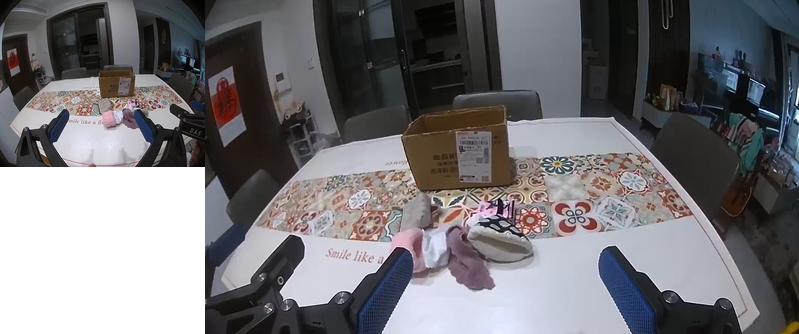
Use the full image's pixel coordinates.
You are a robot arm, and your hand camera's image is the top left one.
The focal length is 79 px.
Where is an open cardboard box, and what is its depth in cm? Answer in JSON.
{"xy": [116, 83], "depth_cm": 48.5}
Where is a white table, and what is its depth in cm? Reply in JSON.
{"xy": [89, 141], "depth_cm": 27.8}
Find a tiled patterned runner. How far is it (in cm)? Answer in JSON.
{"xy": [76, 101], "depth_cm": 54.1}
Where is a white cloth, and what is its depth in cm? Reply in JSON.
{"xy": [118, 116], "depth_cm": 35.8}
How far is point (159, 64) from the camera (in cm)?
217.0
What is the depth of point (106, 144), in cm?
26.0
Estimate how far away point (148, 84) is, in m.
0.652
